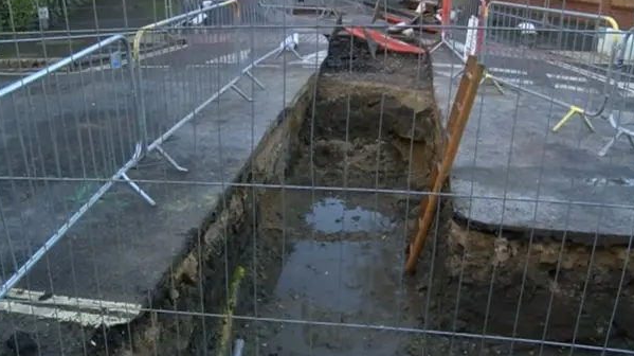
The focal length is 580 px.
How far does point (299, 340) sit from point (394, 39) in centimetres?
695

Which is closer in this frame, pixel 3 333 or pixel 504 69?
pixel 3 333

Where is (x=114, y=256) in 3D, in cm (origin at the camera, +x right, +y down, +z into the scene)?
(-122, 48, 350)

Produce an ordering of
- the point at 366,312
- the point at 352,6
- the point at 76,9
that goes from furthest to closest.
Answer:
1. the point at 352,6
2. the point at 76,9
3. the point at 366,312

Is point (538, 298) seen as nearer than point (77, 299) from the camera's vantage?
No

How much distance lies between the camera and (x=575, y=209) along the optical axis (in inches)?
168

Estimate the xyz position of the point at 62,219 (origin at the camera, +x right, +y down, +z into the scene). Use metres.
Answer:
(-1.70, 0.28, 3.89)

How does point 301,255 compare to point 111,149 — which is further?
point 301,255

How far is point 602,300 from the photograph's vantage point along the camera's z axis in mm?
4073

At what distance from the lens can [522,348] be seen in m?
4.27

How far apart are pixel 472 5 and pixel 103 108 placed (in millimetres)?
5284

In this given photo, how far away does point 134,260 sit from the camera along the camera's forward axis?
346 cm

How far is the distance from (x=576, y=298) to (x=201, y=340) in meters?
2.56

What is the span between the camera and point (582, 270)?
13.3ft

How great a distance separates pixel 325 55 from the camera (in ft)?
30.2

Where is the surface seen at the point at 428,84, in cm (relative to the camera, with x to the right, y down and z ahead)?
(154, -130, 813)

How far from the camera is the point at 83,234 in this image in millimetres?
3735

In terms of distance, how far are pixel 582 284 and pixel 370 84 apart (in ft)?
15.9

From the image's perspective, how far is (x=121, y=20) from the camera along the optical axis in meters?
11.2

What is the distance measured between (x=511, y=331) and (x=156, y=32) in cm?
339

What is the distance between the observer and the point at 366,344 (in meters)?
4.36

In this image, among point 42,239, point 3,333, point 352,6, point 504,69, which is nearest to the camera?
point 3,333

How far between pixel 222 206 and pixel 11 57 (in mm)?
6400
